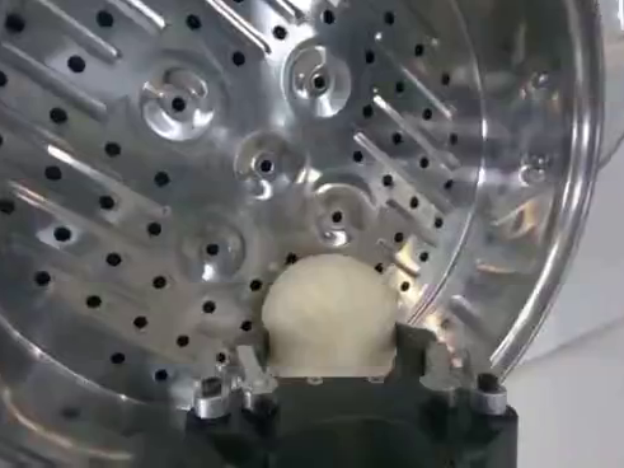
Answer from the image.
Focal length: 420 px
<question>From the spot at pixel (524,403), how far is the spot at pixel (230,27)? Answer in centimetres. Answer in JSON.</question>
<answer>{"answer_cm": 52.8}</answer>
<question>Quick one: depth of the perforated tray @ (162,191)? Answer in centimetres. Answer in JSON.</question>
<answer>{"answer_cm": 20.8}</answer>
